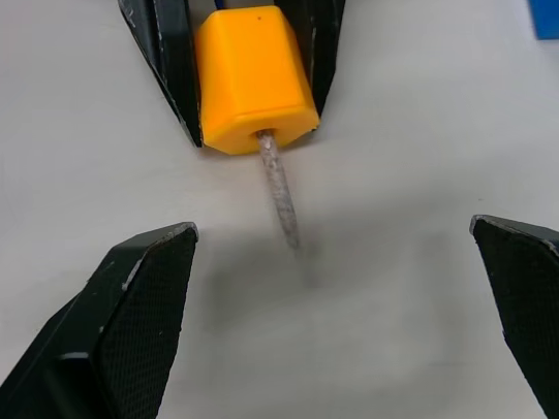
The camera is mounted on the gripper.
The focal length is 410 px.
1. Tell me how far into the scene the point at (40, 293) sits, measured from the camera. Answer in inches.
about 4.3 in
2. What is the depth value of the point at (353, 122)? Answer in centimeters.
about 13.0 cm
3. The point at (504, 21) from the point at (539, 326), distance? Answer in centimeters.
about 12.6 cm
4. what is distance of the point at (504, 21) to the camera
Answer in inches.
about 5.9 in
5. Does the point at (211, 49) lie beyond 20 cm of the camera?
no
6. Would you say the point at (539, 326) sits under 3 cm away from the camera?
no
